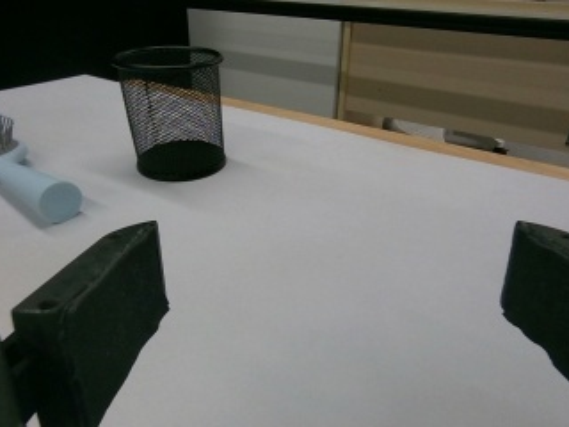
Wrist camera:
Q1. Find the real distance, not the image one, between pixel (x=379, y=281) and pixel (x=107, y=141).
[A] 336 mm [B] 159 mm
A1. A

Q2. At what distance from the camera does pixel (x=107, y=141) appear?
[A] 222 mm [B] 424 mm
A2. B

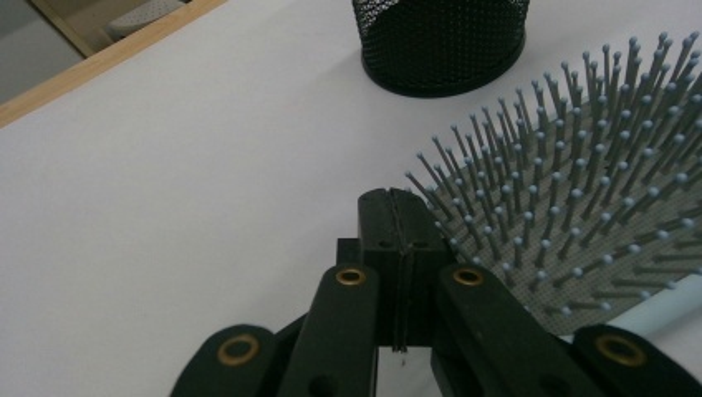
Q3. Find the real distance, not the image one, between pixel (x=315, y=73) and pixel (x=176, y=154).
[A] 88 mm [B] 46 mm
A3. A

Q4. At what distance from the camera does pixel (x=24, y=234) appear?
[A] 184 mm [B] 30 mm [C] 54 mm [D] 100 mm
A4. A

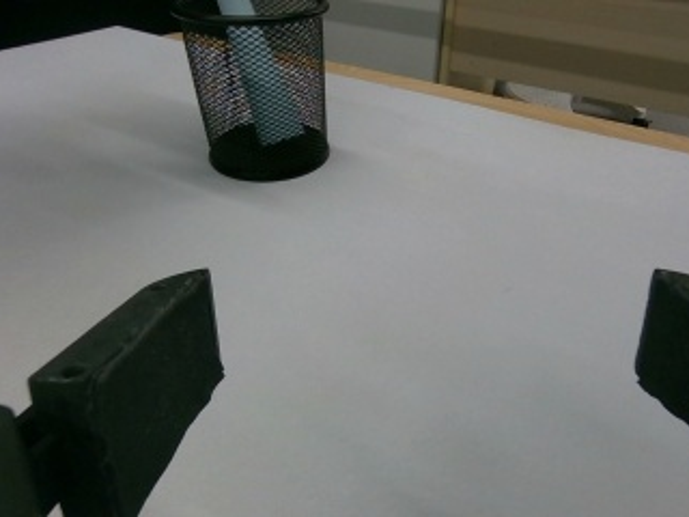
Q5. Find the real distance, not the image one, between pixel (x=278, y=414) and pixel (x=524, y=287).
[A] 60 mm [B] 131 mm
A5. B

Q6. At what distance from the camera does pixel (x=524, y=287) appear?
[A] 225 mm [B] 135 mm
A6. A

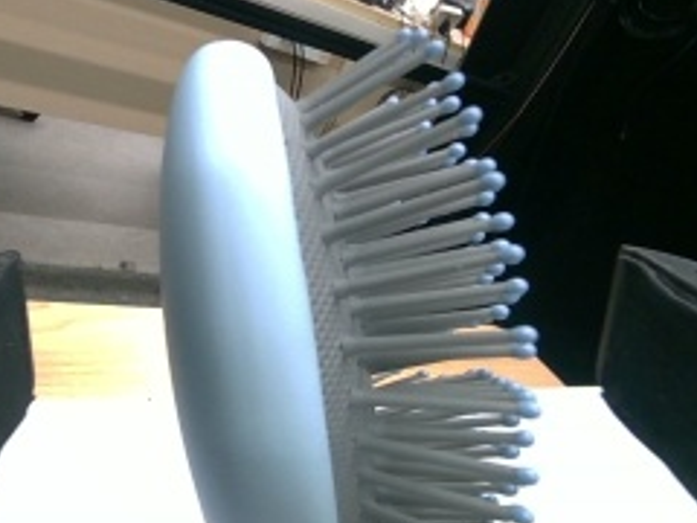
Q7. Find the real distance, not the image one, between pixel (x=68, y=42) and pixel (x=7, y=129).
[A] 345 mm [B] 1063 mm [C] 502 mm [D] 731 mm
A7. D

Q8. At what distance from the camera does pixel (x=201, y=233) appear?
[A] 43 mm [B] 88 mm [C] 61 mm [D] 125 mm
A8. C

